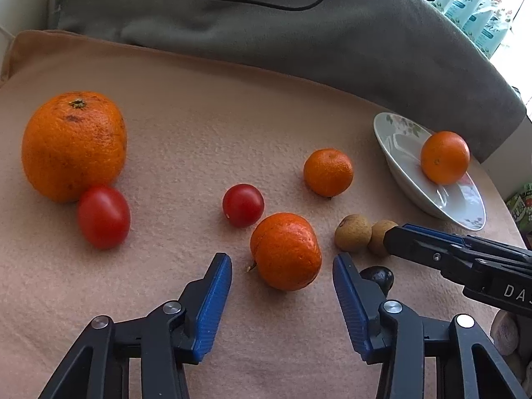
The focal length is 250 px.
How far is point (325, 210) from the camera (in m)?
0.18
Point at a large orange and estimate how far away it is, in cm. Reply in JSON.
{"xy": [286, 253], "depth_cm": 11.4}
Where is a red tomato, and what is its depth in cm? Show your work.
Position in the image: (242, 200)
Opposite edges: (225, 215), (261, 194)
Size in pixels = √((261 − 225)² + (215 − 194)²) = 42 px
Physical size ≈ 2.4 cm
Distance from the camera = focal length × physical size / size in pixels = 250 × 2.4 / 42 = 14.3 cm
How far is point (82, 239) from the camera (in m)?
0.10
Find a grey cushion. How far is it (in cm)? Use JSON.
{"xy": [375, 42], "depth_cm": 24.5}
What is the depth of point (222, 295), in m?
0.10
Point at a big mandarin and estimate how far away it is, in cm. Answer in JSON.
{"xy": [444, 152], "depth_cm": 24.0}
